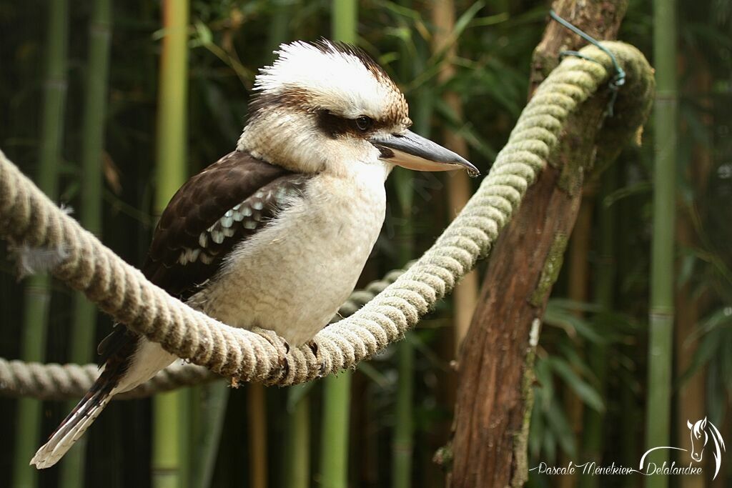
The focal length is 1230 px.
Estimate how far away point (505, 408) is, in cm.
98.7
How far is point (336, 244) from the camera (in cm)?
76.6
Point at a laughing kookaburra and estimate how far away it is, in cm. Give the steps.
Location: (276, 212)
Edges: (53, 464), (389, 81)
Size in pixels = sqrt((389 - 53)^2 + (464 - 81)^2) = 509 px
Physical size ≈ 32.5 cm
Depth = focal length * physical size / size in pixels = 1230 * 32.5 / 509 = 78.5 cm
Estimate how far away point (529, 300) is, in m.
0.985
